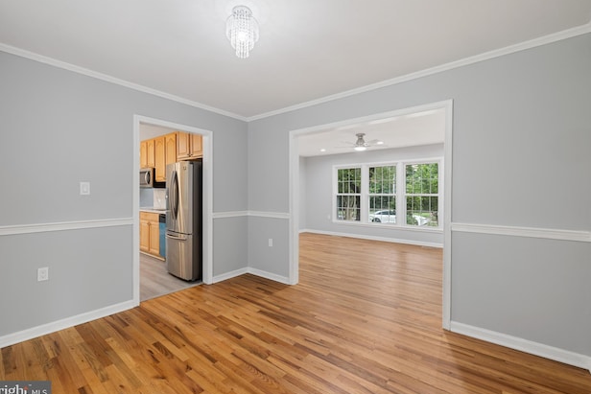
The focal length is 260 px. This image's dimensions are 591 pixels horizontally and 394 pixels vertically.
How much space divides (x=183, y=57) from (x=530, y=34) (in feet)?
9.47

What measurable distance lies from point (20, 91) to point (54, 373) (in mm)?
2347

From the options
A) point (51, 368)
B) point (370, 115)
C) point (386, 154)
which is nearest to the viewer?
point (51, 368)

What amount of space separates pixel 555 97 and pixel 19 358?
15.4 ft

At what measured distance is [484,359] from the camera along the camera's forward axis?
211 centimetres

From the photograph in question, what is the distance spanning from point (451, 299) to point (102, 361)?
3.08 metres

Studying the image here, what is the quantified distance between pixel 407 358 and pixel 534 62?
264cm

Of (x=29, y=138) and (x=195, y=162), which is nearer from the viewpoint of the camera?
(x=29, y=138)

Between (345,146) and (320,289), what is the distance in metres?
4.12

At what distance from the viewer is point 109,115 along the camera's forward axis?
2.82m

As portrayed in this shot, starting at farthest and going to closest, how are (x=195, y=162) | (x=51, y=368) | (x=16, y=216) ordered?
(x=195, y=162) → (x=16, y=216) → (x=51, y=368)

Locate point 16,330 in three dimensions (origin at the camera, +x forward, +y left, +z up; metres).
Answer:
(2.25, 2.42, -1.16)

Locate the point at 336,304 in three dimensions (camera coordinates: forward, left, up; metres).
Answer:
(3.15, -0.49, -1.28)

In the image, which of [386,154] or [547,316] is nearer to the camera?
[547,316]

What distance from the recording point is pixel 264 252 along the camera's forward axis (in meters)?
4.14

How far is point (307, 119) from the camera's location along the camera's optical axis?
3670 millimetres

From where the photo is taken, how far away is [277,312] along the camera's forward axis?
2924 mm

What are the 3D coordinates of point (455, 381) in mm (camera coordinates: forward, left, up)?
(1869, -1124, -1297)

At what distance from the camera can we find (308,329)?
8.39ft

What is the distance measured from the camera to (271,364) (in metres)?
2.02

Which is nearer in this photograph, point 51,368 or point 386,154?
point 51,368

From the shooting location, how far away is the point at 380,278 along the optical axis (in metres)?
4.11

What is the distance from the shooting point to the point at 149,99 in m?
3.14
